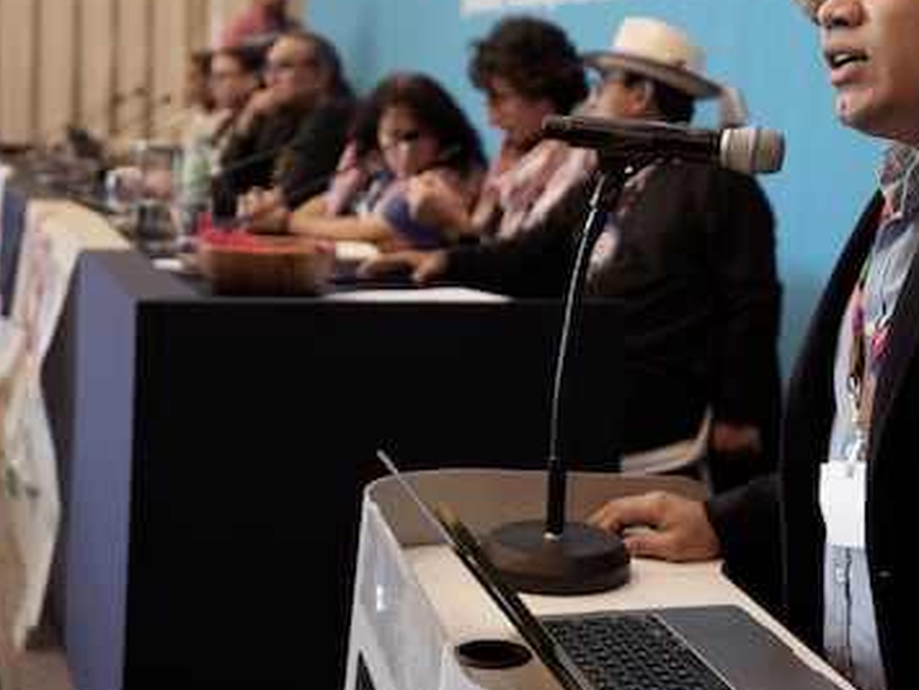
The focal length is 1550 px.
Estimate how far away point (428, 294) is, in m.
2.24
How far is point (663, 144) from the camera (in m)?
1.24
